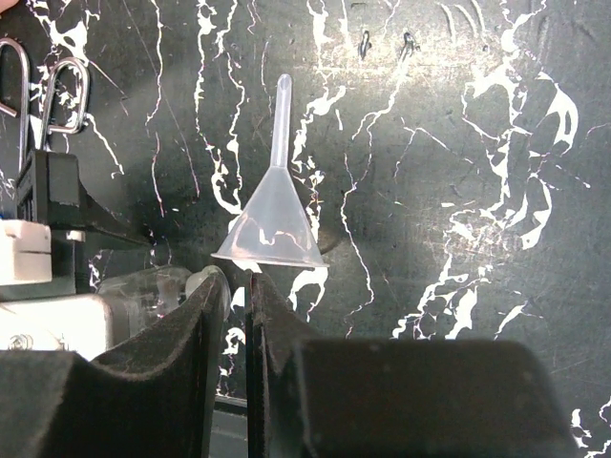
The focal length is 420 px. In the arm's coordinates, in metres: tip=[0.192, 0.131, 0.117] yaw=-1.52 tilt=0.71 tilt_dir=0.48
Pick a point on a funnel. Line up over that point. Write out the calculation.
Funnel: at (271, 239)
Spot straight below the gripper: (296, 223)
Error right in the picture: about -0.015 m
Error up in the picture: about -0.010 m
Picture right, in the arm's axes = (cos(yaw), sin(yaw)) = (cos(-1.52), sin(-1.52)) = (0.051, -0.999)
Picture up, in the arm's axes = (-sin(yaw), cos(yaw)) = (0.999, 0.051)
Move = error right * picture right + error up * picture up = -0.015 * (0.051, -0.999) + (-0.010) * (0.999, 0.051) = (-0.011, 0.014) m
Target = tip + move = (0.192, 0.131) + (-0.011, 0.014) = (0.181, 0.145) m
Length of the move = sqrt((-0.011)^2 + 0.014^2) = 0.018 m
Already lined up (within 0.02 m)? 0.018 < 0.02, so yes
